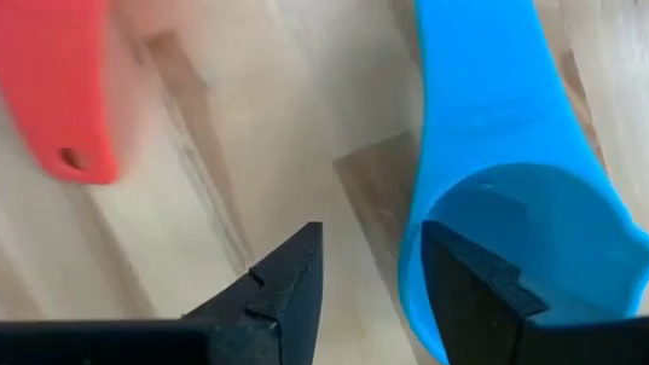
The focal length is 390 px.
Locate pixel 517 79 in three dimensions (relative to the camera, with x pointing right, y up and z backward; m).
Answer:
(0.053, 0.028, -0.104)

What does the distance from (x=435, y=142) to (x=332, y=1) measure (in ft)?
0.195

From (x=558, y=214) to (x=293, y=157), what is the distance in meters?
0.088

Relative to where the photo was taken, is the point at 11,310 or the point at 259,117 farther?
the point at 11,310

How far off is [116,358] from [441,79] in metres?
0.099

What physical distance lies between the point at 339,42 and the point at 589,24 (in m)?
0.082

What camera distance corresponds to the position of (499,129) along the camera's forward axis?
0.338 feet

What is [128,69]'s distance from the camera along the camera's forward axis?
137 mm

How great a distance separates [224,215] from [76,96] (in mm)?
61

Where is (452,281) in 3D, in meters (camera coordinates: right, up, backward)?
(0.027, -0.021, -0.083)

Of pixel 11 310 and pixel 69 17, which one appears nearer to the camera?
pixel 69 17

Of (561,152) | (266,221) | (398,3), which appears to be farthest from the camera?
(266,221)

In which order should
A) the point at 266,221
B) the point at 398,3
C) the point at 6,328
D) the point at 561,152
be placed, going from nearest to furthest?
the point at 6,328 < the point at 561,152 < the point at 398,3 < the point at 266,221

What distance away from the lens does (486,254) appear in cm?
8.3

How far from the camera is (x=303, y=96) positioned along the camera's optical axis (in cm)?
13.4

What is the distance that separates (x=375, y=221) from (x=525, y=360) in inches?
3.40

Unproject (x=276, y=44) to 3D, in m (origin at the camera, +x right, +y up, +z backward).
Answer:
(-0.016, 0.047, -0.131)

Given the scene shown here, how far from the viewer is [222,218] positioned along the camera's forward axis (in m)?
0.147

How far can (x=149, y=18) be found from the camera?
0.433 ft

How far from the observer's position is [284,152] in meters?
0.140

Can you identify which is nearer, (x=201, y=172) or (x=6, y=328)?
(x=6, y=328)

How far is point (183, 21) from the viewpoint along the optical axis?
0.431 ft

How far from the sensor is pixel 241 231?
148 mm
